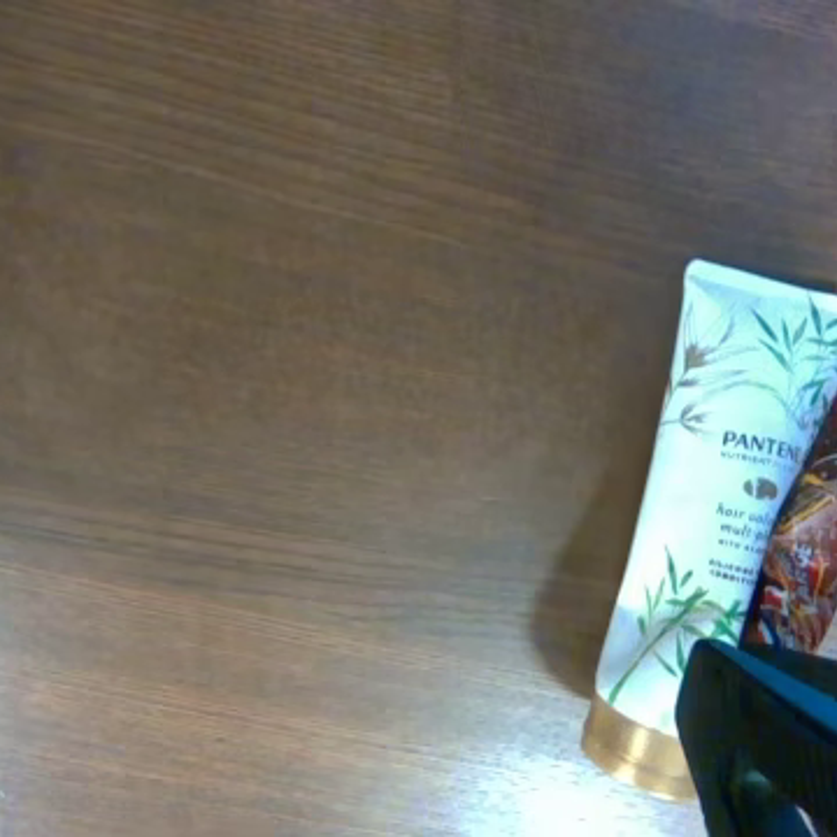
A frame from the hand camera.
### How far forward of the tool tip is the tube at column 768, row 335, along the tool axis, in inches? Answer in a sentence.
Counting only the direction the gripper points, the tube at column 768, row 335 is ahead of the jaw tips by 8.3 inches.

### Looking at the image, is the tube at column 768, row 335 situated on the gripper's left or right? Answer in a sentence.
Compared with the jaws, the tube at column 768, row 335 is off to the right.

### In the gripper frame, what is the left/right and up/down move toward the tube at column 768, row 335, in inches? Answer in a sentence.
In the gripper's own frame, pointing the fingers straight at the tube at column 768, row 335 calls for a shift of 7.1 inches right and 1.1 inches down.

